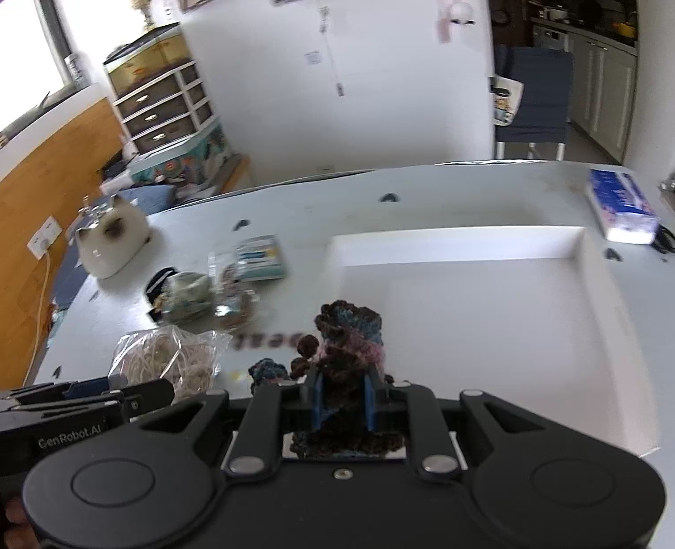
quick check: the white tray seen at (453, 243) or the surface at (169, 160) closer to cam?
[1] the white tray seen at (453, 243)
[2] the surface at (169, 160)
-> 1
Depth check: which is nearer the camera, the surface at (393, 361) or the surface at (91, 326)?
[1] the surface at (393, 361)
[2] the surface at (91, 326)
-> 1
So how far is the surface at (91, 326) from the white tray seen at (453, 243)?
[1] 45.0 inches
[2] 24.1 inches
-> 2
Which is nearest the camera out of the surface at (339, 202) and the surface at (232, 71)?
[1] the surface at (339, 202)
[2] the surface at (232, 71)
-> 1
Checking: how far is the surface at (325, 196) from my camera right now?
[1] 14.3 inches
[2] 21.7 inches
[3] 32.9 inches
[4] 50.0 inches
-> 2
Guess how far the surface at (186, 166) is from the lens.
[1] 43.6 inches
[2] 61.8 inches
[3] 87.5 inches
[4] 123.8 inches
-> 1
